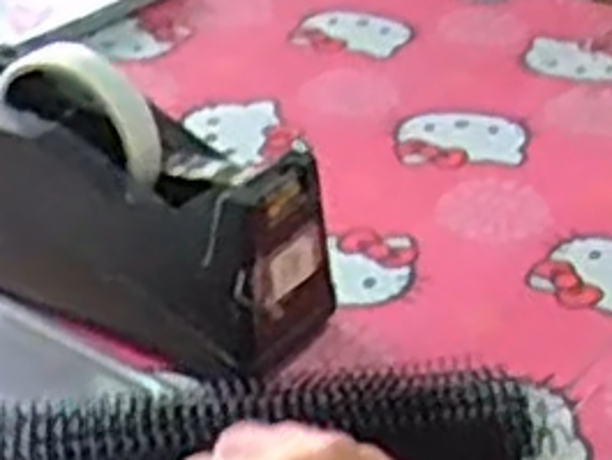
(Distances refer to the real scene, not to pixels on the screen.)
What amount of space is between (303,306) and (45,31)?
37.6 centimetres

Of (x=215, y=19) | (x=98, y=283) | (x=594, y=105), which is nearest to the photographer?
(x=98, y=283)

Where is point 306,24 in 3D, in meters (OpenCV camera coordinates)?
(0.000, -0.143, 0.986)

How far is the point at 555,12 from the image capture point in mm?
1020

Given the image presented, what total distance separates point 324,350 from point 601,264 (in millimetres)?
163

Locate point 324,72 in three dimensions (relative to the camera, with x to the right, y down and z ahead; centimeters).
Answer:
(1.2, -10.3, 92.7)

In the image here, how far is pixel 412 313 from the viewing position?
0.691 m

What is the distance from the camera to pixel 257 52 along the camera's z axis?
95.3cm

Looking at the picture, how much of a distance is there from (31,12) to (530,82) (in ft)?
1.108

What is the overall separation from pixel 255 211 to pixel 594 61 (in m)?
0.415

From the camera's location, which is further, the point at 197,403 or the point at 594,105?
the point at 594,105

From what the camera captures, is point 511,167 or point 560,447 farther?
point 511,167

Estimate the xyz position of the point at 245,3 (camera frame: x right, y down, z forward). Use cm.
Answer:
(-4.3, -16.2, 101.7)

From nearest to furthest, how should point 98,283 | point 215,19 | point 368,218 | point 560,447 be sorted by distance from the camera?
point 560,447 < point 98,283 < point 368,218 < point 215,19

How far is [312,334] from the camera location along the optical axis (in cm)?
66.5

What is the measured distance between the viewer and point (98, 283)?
0.656 metres

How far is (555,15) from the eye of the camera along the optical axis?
1016mm

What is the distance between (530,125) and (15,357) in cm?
37.0

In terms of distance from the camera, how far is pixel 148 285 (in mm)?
642

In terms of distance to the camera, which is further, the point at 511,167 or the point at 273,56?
the point at 273,56

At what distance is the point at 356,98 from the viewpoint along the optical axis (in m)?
0.899

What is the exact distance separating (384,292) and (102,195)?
0.152 m

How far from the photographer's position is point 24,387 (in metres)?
0.630
